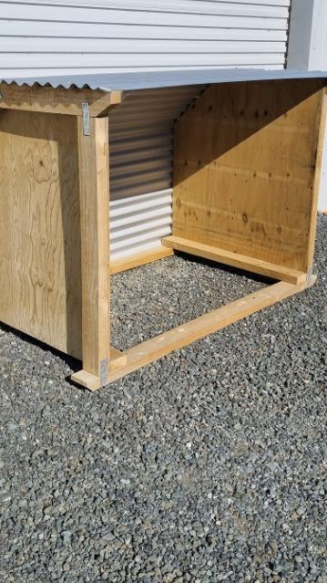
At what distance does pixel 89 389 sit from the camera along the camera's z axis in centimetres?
361

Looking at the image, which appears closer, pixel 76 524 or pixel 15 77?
pixel 76 524

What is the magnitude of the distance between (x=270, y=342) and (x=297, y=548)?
6.03 ft

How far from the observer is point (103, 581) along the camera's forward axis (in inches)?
94.7

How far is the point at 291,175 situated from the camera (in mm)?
5191

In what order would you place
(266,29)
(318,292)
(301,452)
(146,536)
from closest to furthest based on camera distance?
(146,536) → (301,452) → (318,292) → (266,29)

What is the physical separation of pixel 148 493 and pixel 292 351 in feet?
5.38

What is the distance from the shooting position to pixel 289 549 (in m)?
2.58

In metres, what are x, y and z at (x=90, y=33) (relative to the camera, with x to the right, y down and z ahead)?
(-0.52, -1.84, 4.78)

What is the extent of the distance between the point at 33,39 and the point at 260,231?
231 cm

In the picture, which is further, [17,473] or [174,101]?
[174,101]

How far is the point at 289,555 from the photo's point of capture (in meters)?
2.55

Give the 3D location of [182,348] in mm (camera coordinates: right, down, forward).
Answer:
(116, 343, 4175)

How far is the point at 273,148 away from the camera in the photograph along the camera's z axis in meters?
5.22

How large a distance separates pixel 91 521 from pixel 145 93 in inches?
134

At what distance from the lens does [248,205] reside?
5.56 meters

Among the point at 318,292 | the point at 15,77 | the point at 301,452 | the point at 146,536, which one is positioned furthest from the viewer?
the point at 318,292

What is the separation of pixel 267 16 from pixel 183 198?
1.97 meters

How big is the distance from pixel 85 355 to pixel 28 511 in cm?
110

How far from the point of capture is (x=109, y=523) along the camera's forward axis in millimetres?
2684

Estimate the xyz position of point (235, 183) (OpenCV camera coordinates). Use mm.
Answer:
(593, -886, 5587)

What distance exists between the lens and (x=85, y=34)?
187 inches

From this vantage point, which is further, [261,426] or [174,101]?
[174,101]
